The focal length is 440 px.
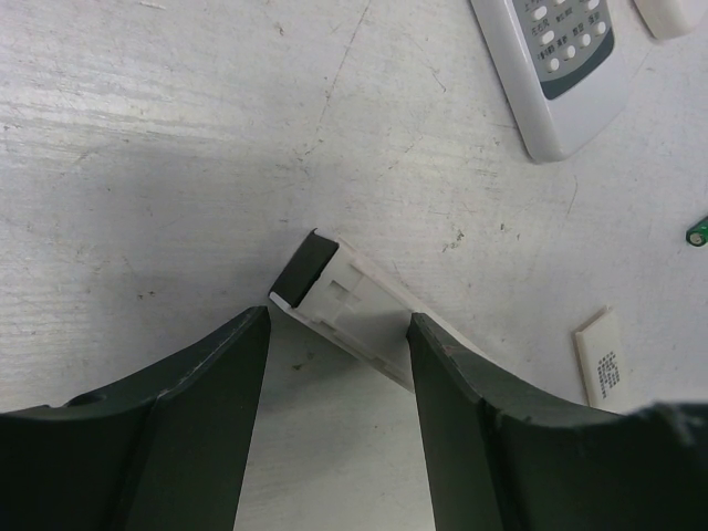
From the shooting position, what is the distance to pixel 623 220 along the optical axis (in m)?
0.227

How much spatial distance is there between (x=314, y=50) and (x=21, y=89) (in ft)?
0.272

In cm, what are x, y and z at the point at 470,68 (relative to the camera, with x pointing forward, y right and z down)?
(16.8, 4.6, -7.9)

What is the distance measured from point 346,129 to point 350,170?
0.014m

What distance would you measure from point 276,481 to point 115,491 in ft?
0.388

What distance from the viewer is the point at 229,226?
141mm

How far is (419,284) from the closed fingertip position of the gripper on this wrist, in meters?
0.045

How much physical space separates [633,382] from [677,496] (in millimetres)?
281

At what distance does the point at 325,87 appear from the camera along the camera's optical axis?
0.145m

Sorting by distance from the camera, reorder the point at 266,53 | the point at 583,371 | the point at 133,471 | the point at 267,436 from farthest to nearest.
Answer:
the point at 583,371, the point at 267,436, the point at 266,53, the point at 133,471

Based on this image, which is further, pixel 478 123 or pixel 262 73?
pixel 478 123

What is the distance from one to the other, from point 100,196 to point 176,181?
0.021m

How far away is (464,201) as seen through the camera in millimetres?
179

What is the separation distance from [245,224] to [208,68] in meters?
0.048

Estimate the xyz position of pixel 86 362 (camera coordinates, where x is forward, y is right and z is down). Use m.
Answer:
(0.131, -0.080, 0.028)

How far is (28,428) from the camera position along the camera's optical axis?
4.3 centimetres

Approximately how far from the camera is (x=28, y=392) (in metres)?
0.126

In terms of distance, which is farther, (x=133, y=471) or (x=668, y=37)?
(x=668, y=37)

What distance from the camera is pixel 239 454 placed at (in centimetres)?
11.7

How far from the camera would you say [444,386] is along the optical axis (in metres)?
0.093

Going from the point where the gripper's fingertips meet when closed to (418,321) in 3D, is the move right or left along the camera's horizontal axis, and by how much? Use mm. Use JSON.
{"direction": "right", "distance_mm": 25}

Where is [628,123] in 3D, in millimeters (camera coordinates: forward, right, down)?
(214, 138, -73)

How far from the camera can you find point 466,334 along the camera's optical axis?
19.5cm

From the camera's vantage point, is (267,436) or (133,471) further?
(267,436)

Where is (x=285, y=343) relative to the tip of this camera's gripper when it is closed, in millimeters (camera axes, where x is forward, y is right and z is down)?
(8, -19, 9)

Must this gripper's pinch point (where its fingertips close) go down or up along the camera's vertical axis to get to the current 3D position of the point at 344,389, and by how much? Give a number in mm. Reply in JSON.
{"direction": "down", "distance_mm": 30}

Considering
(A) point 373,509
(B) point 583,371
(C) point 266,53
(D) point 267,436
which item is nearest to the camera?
(C) point 266,53
